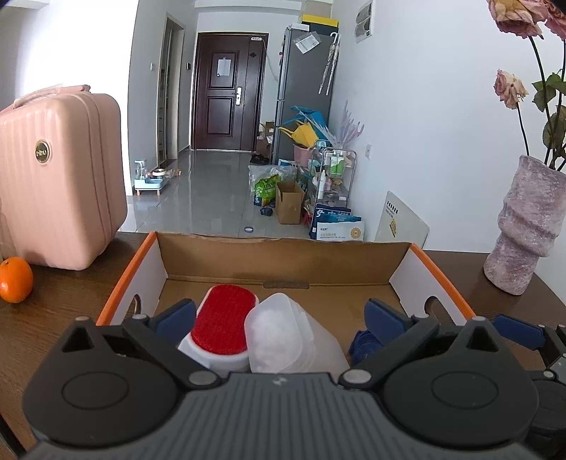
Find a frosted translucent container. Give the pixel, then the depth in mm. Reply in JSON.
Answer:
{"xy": [283, 333], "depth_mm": 168}

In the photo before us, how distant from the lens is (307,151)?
228.7 centimetres

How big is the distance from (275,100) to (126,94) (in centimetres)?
262.8

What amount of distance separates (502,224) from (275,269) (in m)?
0.40

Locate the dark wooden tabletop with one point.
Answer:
[53, 318]

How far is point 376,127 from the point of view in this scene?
1469 mm

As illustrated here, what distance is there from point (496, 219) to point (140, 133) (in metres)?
2.96

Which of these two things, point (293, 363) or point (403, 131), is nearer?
point (293, 363)

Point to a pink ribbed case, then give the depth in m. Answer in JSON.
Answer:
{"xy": [60, 177], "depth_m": 0.212}

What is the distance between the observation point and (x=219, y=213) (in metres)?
2.27

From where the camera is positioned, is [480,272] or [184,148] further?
[184,148]

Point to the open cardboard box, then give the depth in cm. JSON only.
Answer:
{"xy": [283, 258], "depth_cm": 31.1}

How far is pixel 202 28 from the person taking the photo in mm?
3180

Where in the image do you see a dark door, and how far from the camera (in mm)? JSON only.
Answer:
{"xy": [228, 92], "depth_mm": 3824}

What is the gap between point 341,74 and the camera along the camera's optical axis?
7.063 feet

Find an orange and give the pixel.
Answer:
[15,280]

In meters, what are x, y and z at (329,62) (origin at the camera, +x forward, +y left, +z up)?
(2.259, -0.499, 1.780)

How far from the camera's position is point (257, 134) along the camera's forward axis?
4.19m

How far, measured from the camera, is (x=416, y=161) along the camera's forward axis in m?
1.06

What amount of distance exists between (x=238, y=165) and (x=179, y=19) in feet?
7.81

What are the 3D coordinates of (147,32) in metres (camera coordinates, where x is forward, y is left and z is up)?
(1.829, 1.358, 2.075)

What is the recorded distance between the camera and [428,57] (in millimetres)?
858

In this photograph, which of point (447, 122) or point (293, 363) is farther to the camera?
point (447, 122)
